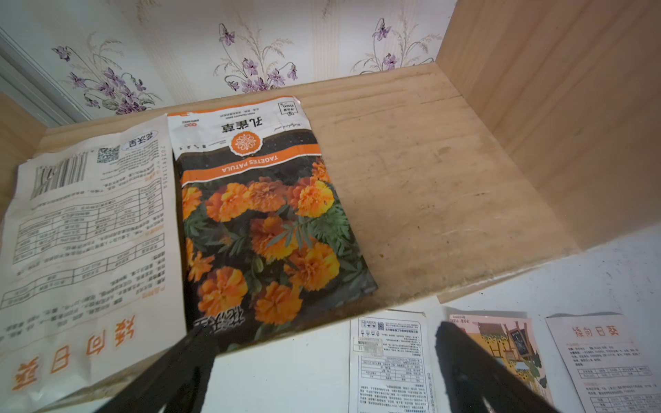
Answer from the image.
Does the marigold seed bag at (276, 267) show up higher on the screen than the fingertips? Yes.
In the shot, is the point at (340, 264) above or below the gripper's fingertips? The point at (340, 264) appears above the gripper's fingertips in the shot.
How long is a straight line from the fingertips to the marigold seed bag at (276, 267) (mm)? The gap from the gripper tips to the marigold seed bag at (276, 267) is around 52 mm.
